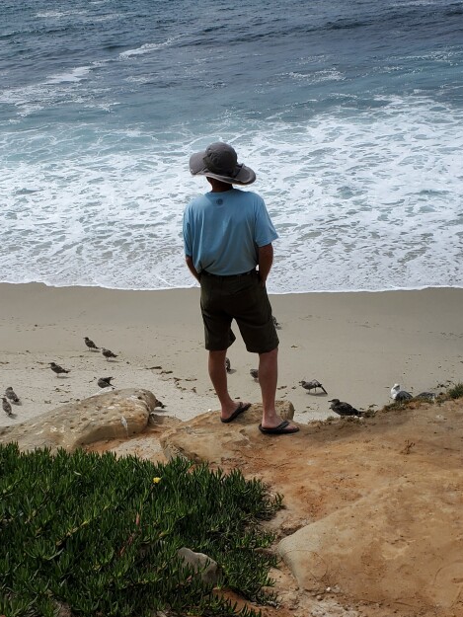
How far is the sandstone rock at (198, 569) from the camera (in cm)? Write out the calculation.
Endpoints: (179, 549), (218, 585)
Real span ≈ 27.4 cm
Apparent span = √((218 − 179)² + (585 − 549)²) = 53 px
Focal length ≈ 860 px
Depth = focal length × real span / apparent span = 860 × 27.4 / 53 = 444.6 cm
